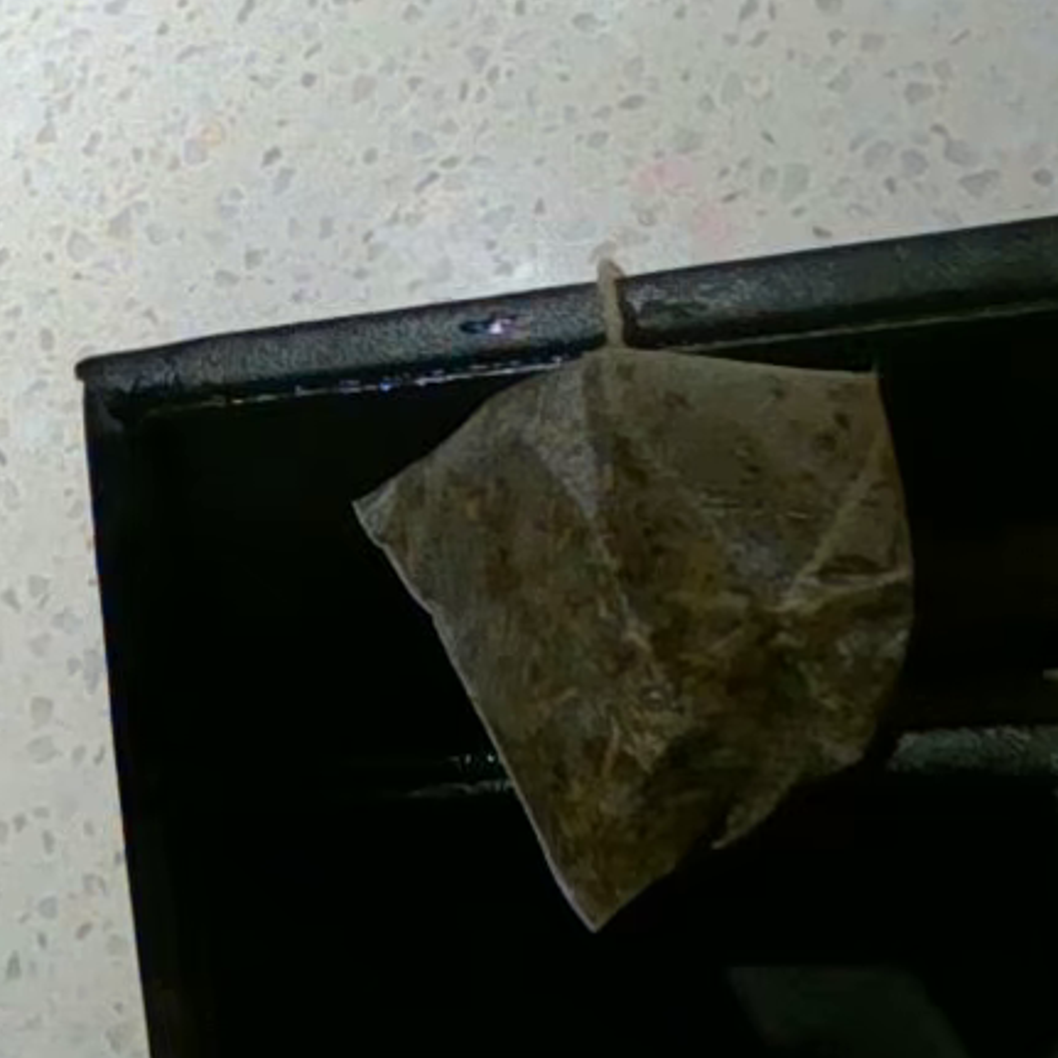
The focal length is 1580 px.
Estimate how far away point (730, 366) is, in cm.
11.6
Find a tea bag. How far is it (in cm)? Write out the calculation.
Pixel: (683, 612)
Edges: (462, 684), (885, 415)
Apparent size = sqrt((885 - 462)**2 + (684 - 415)**2) = 501 px
Real size ~ 3.9 cm
Distance = focal length * real size / apparent size = 1580 * 3.9 / 501 = 12.3 cm
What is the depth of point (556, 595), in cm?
12.0
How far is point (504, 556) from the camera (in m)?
0.124
